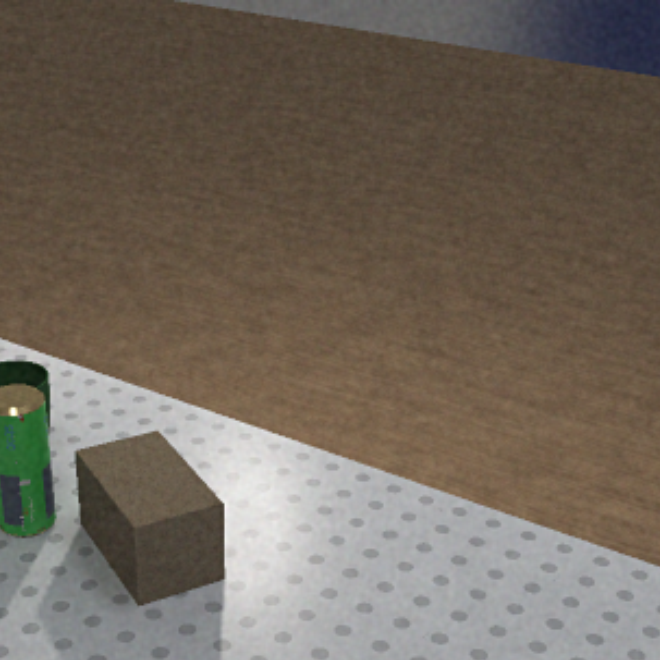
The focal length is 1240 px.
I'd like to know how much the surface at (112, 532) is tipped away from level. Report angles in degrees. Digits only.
90
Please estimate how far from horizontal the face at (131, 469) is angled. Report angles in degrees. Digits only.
0
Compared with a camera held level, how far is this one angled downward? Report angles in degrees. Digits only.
25
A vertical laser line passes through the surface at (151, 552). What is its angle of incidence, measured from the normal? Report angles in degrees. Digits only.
90
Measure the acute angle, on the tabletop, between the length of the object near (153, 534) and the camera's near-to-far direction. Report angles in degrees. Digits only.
31
